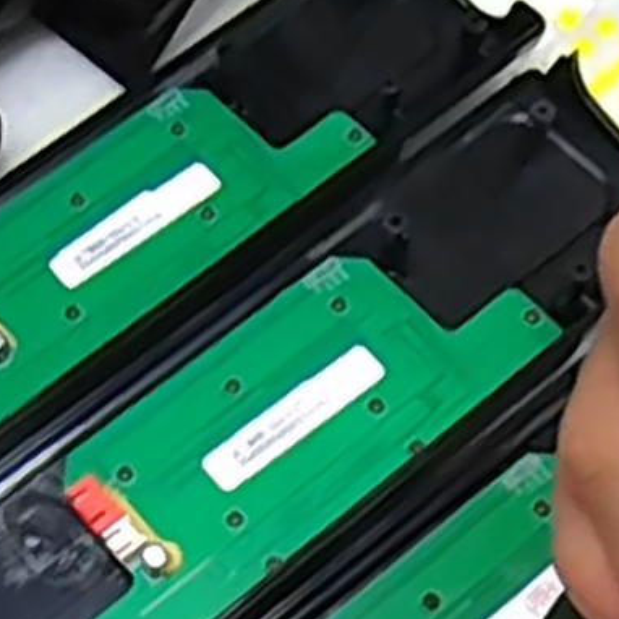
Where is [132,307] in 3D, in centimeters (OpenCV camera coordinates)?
(-4.4, -0.1, 32.0)

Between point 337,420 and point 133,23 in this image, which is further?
point 133,23

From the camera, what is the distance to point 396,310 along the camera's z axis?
31.7 centimetres

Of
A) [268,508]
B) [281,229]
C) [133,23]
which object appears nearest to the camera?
[268,508]

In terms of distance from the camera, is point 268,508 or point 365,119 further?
point 365,119

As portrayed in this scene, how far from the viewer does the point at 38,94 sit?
367 millimetres

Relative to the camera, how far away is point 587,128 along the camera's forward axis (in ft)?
1.154

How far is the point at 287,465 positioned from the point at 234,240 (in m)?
0.065

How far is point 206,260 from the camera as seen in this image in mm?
328

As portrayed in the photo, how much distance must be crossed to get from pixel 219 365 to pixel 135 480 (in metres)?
0.036

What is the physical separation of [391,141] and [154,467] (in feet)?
0.358

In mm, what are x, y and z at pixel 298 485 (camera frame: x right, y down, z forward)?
(-2, 40, 296)

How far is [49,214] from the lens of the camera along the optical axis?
33.2 cm

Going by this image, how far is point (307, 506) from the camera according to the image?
294mm

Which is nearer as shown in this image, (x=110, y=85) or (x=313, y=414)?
(x=313, y=414)

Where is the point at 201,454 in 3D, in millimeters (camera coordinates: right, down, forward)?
(-25, 34, 298)

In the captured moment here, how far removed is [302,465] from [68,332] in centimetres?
6.7

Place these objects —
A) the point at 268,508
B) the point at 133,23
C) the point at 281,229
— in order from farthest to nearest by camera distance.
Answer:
the point at 133,23, the point at 281,229, the point at 268,508

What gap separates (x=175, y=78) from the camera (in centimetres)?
36.0

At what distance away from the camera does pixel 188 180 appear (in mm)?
337

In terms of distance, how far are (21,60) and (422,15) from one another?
0.115 metres

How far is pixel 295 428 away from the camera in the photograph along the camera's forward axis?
301mm

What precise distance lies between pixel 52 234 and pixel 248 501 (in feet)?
0.294
